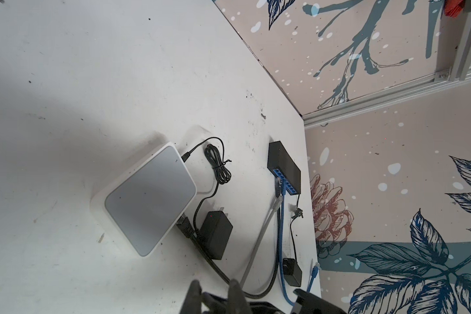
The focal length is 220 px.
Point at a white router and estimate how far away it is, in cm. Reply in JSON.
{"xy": [139, 206], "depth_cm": 20.6}
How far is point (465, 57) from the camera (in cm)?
52.8
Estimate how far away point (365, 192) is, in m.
0.698
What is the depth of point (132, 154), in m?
0.234
